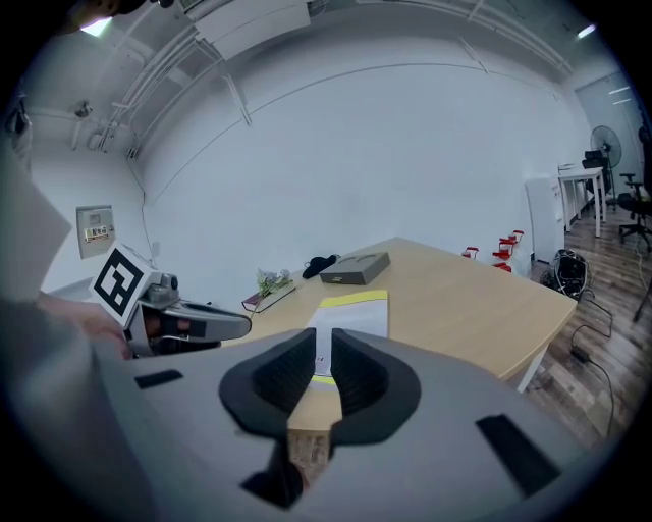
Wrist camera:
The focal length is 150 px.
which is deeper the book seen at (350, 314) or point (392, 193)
point (392, 193)

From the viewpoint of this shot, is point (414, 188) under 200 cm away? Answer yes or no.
yes

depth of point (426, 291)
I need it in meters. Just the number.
0.319

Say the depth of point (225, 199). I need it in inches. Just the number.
44.2

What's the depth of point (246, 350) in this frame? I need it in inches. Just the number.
2.5

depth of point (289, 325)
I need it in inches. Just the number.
16.0

